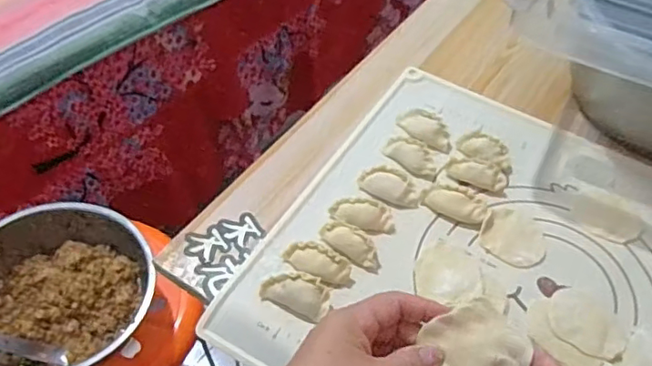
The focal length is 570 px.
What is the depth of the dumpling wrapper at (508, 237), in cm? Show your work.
Edge pixels: (478, 238), (545, 238)
True size: about 6.2 cm
Size in the image = 545 - 478 = 67 px
Depth = focal length * true size / size in the image = 570 * 6.2 / 67 = 52.7 cm
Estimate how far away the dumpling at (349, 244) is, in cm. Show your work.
Edge pixels: (322, 228), (378, 267)
True size: about 6.1 cm
Size in the image = sqrt((378 - 322)^2 + (267 - 228)^2) = 68 px
Depth = focal length * true size / size in the image = 570 * 6.1 / 68 = 51.1 cm
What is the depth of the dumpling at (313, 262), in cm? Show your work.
Edge pixels: (287, 248), (351, 280)
True size: about 6.3 cm
Size in the image = sqrt((351 - 287)^2 + (280 - 248)^2) = 72 px
Depth = focal length * true size / size in the image = 570 * 6.3 / 72 = 49.9 cm
